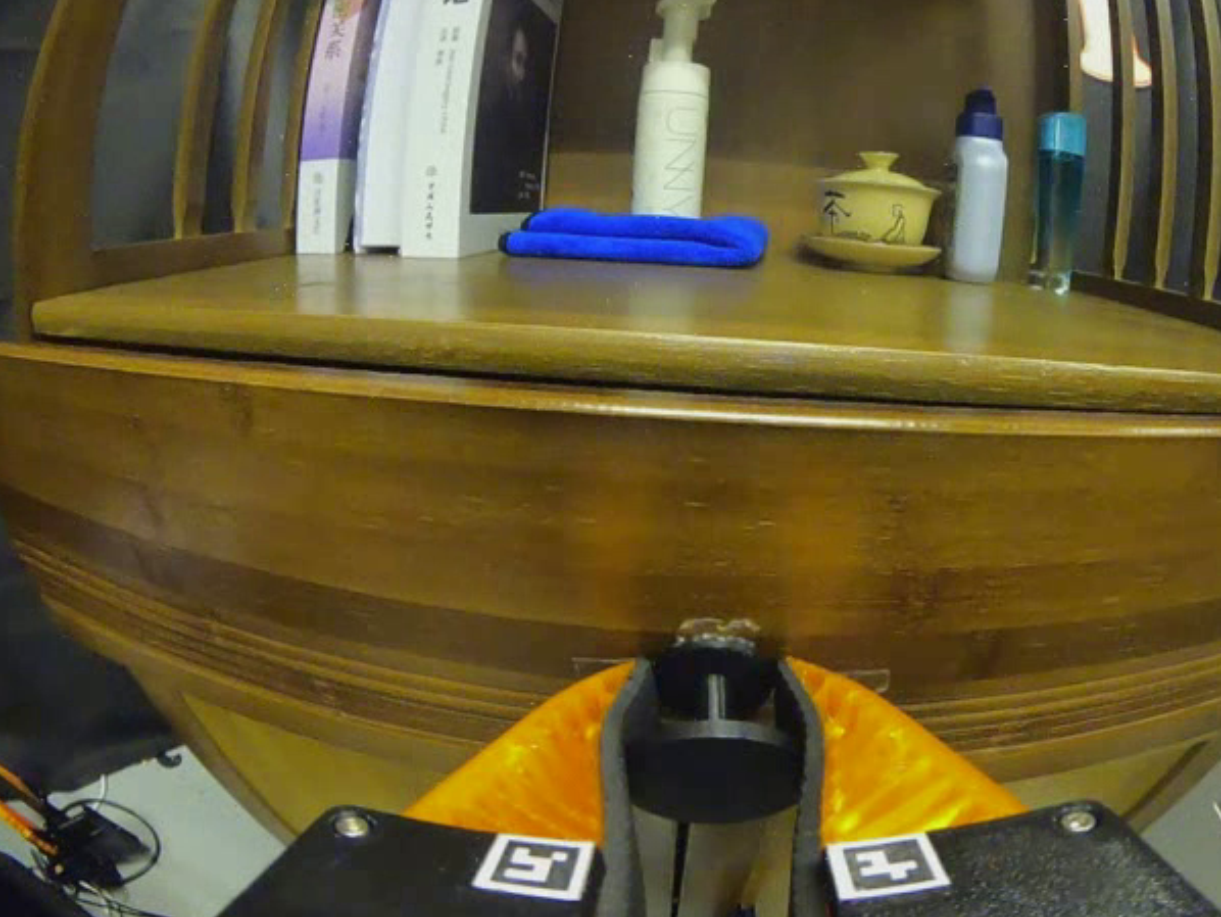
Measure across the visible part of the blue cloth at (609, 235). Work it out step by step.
Real size ≈ 13.7 cm
Edges: (511, 232), (766, 242)
Size in pixels = √((766 - 511)² + (242 - 232)²) = 255 px
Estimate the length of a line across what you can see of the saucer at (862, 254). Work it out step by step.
Real size ≈ 7.4 cm
Edges: (810, 249), (932, 260)
Size in pixels = √((932 - 810)² + (260 - 249)²) = 122 px
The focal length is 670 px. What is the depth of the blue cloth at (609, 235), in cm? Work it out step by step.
Distance from the camera = focal length × real size / size in pixels = 670 × 13.7 / 255 = 36.0 cm
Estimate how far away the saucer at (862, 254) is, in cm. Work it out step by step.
Distance from the camera = focal length × real size / size in pixels = 670 × 7.4 / 122 = 40.6 cm
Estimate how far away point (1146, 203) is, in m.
0.345
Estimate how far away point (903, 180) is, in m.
0.365
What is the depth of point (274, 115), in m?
0.288
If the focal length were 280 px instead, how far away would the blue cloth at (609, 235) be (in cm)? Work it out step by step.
Distance from the camera = focal length × real size / size in pixels = 280 × 13.7 / 255 = 15.0 cm
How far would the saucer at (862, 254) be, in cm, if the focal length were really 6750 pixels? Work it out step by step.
Distance from the camera = focal length × real size / size in pixels = 6750 × 7.4 / 122 = 409.4 cm
